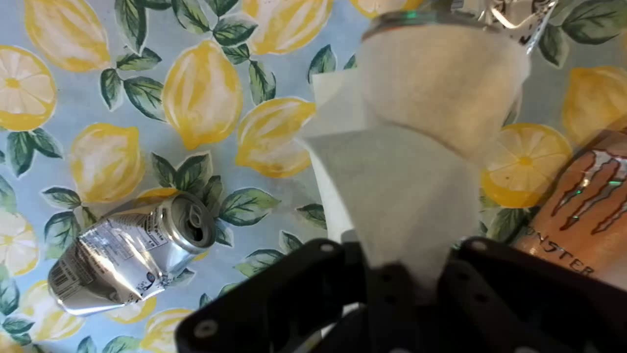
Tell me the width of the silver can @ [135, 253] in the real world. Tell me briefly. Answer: Somewhere near 8.6 cm.
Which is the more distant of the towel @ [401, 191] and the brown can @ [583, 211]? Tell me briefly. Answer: I'd go with the brown can.
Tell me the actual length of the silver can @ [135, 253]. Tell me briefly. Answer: Approximately 15.1 cm.
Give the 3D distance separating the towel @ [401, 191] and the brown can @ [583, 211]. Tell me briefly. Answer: Looks like 22.8 cm.
